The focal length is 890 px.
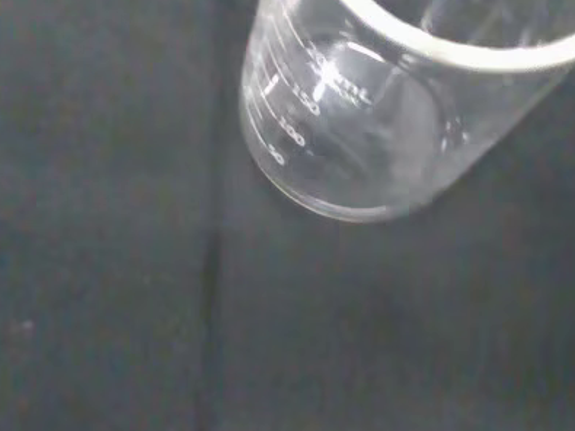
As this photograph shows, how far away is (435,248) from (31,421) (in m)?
0.11

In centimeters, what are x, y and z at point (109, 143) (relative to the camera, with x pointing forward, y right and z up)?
(23.2, -4.6, 1.9)

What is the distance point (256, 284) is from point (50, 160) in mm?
61

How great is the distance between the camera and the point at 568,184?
0.827 feet

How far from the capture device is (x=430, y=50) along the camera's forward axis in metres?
0.15

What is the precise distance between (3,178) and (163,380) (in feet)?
0.21

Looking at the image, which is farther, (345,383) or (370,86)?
(345,383)

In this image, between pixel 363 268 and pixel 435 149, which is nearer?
pixel 435 149

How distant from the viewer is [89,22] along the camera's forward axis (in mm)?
242

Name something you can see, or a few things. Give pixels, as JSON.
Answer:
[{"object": "beaker", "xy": [433, 47]}]

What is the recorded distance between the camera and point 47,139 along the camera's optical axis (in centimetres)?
23.0

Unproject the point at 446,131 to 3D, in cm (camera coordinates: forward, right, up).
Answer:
(17.9, 3.2, 1.7)

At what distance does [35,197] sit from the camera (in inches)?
8.83

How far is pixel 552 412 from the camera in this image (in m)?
0.23

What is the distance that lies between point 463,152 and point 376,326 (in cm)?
5.7

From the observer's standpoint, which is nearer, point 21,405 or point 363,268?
point 21,405

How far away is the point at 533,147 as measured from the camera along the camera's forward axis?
254mm

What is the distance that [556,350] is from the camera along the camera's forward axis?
0.23 meters
